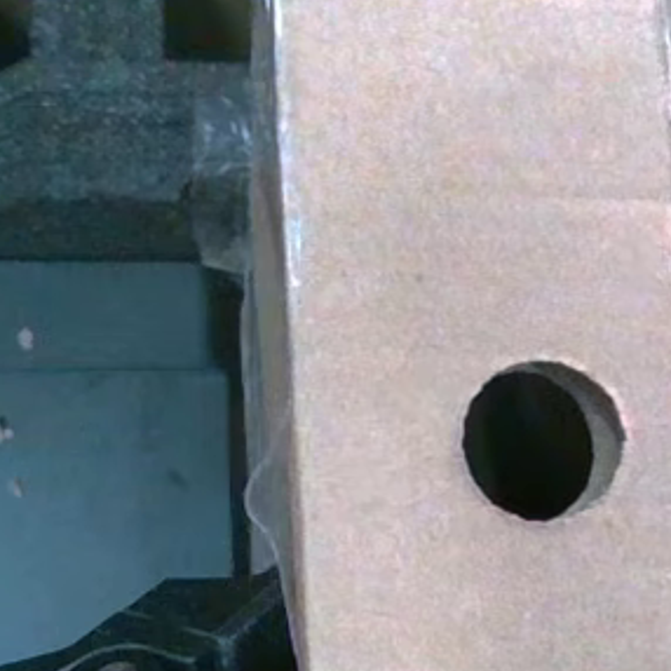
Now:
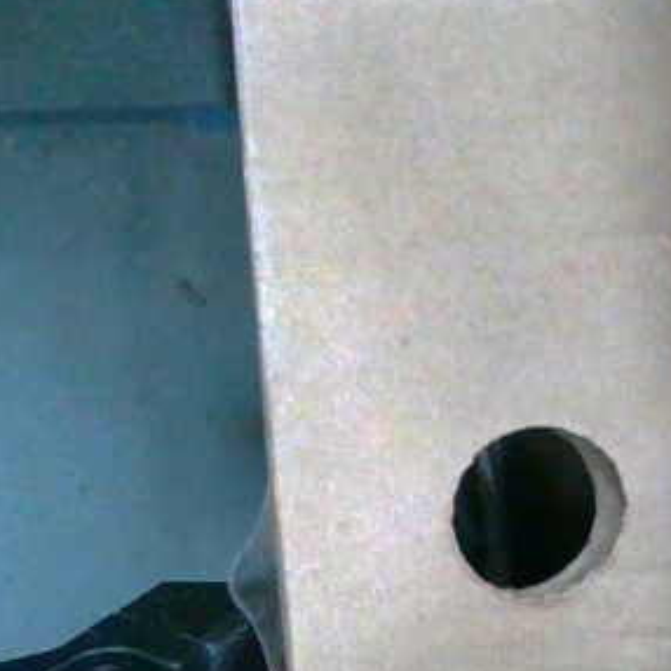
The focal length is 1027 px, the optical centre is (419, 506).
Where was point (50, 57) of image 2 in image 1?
[100, 336]
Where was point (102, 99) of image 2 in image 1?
[130, 361]
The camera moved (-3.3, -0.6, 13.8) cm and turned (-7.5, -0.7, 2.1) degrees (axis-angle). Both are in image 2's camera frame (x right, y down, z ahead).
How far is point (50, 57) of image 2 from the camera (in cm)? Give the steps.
In image 1: (100, 336)
Lens distortion: small
With the camera's turn undone = (100, 336) rotated by (7.5, 0.7, -2.1) degrees = (96, 207)
Shift in y = 207 − 57 = 150 px
Pixels from centre = 207 − 506 = -299 px
Depth = (focal length × move down − pixels from centre × move ahead) ÷ shift = (1027 × (-0.6) − (-299) × 13.8) ÷ 150 = (-616.2 − (-4126.2)) ÷ 150 = 3510 ÷ 150 = 23.4 cm
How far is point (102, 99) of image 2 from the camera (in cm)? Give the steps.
In image 1: (130, 361)
Lens distortion: small
With the camera's turn undone = (130, 361) rotated by (7.5, 0.7, -2.1) degrees = (128, 232)
Shift in y = 232 − 99 = 133 px
Pixels from centre = 232 − 506 = -274 px
Depth = (focal length × move down − pixels from centre × move ahead) ÷ shift = (1027 × (-0.6) − (-274) × 13.8) ÷ 133 = (-616.2 − (-3781.2)) ÷ 133 = 3165 ÷ 133 = 23.8 cm
